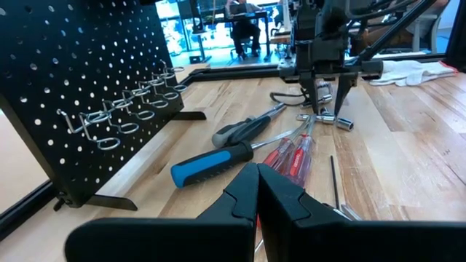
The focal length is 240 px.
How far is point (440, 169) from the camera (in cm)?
30.1
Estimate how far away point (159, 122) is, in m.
0.457
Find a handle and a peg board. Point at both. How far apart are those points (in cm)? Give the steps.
Handle: pixel (202, 167), depth ~ 32.9 cm
Peg board: pixel (84, 46), depth ~ 30.0 cm
Offset in the image plane ~ 21.7 cm
Depth offset = 32.9 - 30.0 = 2.9 cm
Total distance = sqrt(offset in the image plane**2 + depth offset**2) = sqrt(21.7**2 + 2.9**2) = 21.9 cm
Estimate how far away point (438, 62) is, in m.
0.628
